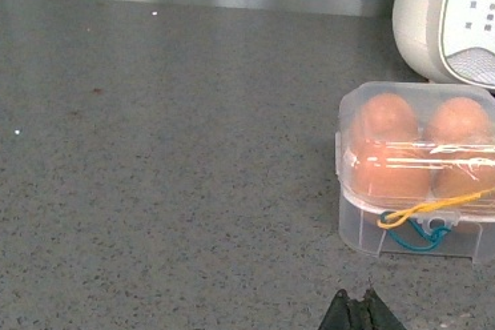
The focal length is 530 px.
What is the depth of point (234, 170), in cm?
36.1
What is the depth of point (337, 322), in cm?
8.7
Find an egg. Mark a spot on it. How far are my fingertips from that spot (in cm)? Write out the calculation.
Where the fingertips would meet: at (346, 310), depth ≈ 10.2 cm
Egg: at (390, 176), depth ≈ 27.2 cm
Ahead = object depth − fingertip depth = 27.2 − 10.2 = 17.0 cm
Right of the fingertips ≈ 3.7 cm
Down from the fingertips ≈ -3.3 cm
Distance = √(ahead² + right² + down²) = √(17.0² + 3.7² + (-3.3)²) = 17.7 cm
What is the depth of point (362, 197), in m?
0.279
